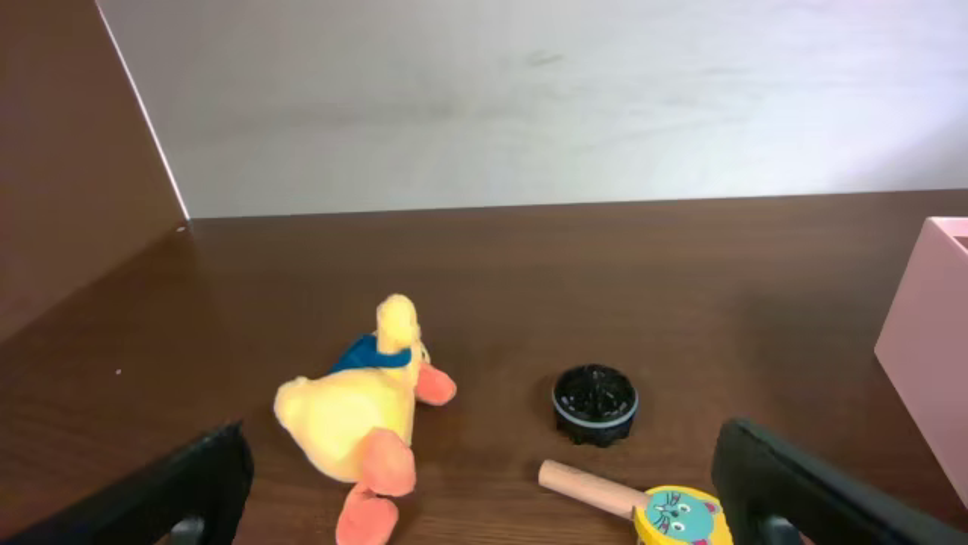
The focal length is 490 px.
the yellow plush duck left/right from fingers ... 7.7 cm to the left
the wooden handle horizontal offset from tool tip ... 6.5 cm to the right
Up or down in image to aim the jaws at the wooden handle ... Down
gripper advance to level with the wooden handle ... 10.7 cm
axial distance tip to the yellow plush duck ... 13.5 cm
